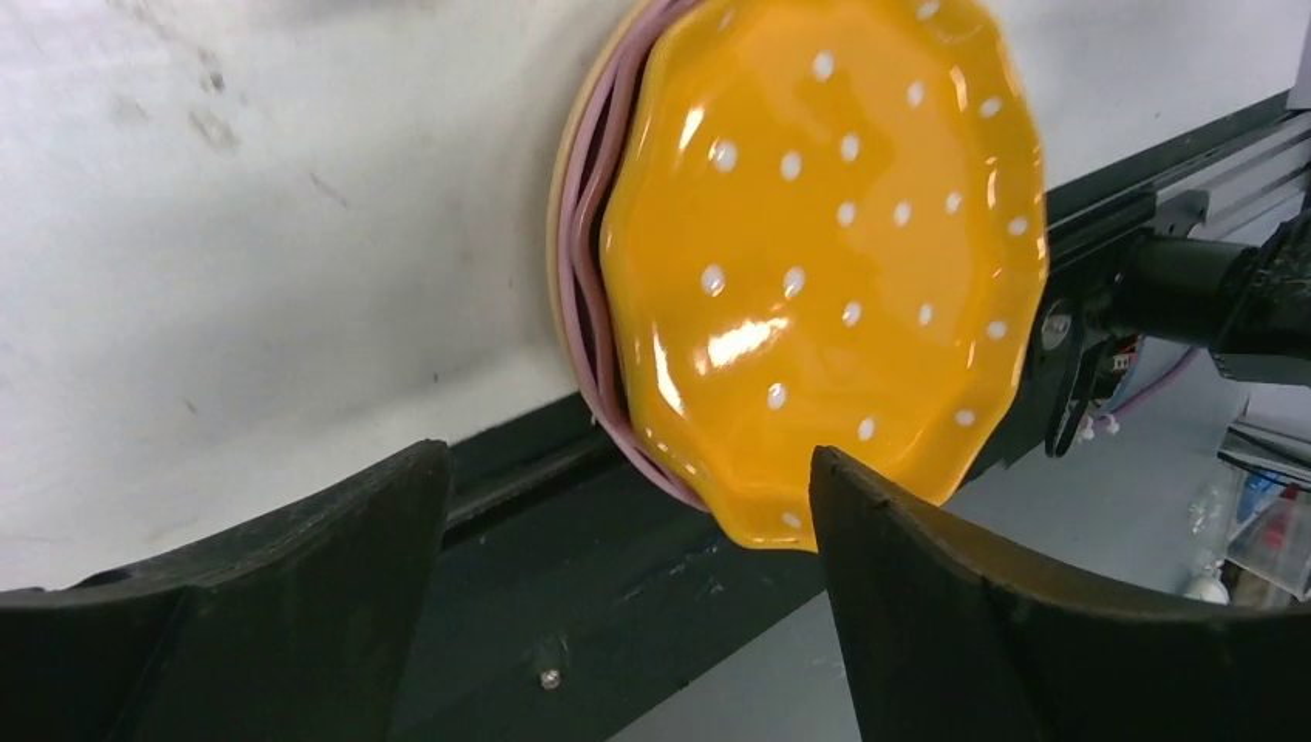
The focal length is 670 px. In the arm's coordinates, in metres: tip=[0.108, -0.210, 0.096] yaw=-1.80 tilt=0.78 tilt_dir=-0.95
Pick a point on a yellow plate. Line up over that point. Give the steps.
Yellow plate: pixel (826, 248)
Spot straight below the gripper: (489, 355)
Gap right in the image ≈ 0.099 m
Gap up in the image ≈ 0.034 m
Image right, in the arm's axes = (cos(yaw), sin(yaw)) = (cos(-1.80), sin(-1.80)) = (-0.227, -0.974)
Image up, in the arm's axes = (-sin(yaw), cos(yaw)) = (0.974, -0.227)
Move = gap right * image right + gap up * image up = 0.099 * (-0.227, -0.974) + 0.034 * (0.974, -0.227) = (0.011, -0.104) m
New position = tip + move = (0.108, -0.210) + (0.011, -0.104) = (0.119, -0.314) m
Length of the move = sqrt(0.011^2 + (-0.104)^2) = 0.105 m
Lined up already (within 0.02 m)? 0.105 >= 0.02, so no
